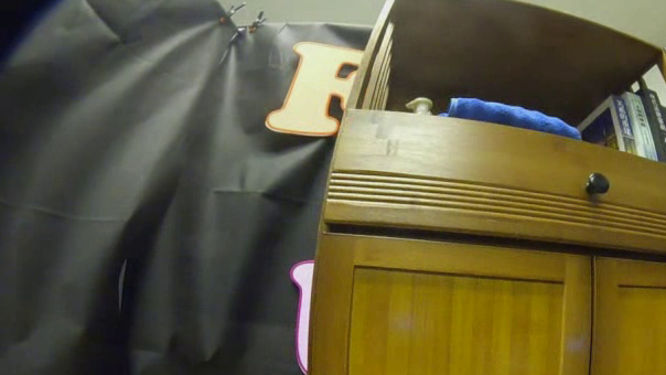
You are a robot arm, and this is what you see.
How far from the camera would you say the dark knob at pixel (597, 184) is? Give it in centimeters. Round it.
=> around 28 centimeters
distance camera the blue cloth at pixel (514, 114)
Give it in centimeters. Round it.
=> around 38 centimeters
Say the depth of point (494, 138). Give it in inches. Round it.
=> around 14 inches
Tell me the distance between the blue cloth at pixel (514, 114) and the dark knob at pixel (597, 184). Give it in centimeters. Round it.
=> around 14 centimeters
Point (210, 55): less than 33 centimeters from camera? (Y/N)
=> N
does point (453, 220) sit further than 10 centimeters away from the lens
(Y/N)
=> Y
